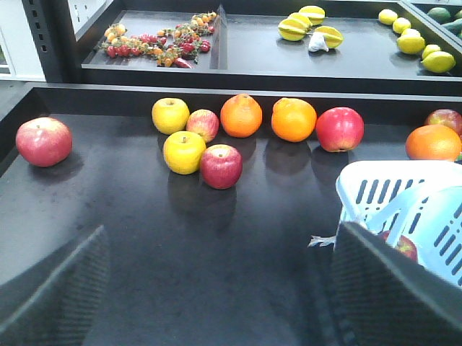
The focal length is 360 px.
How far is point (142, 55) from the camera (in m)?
1.09
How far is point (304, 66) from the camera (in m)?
1.08
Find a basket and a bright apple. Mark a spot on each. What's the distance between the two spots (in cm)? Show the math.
Basket: pixel (409, 198), depth ~ 34.3 cm
Bright apple: pixel (44, 138), depth ~ 63.1 cm
Difference across the image ~ 49.8 cm
Depth difference = 63.1 - 34.3 = 28.8 cm
Straight-line distance = sqrt(difference across the image**2 + depth difference**2) = sqrt(49.8**2 + 28.8**2) = 57.5 cm
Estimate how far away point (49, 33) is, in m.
0.74
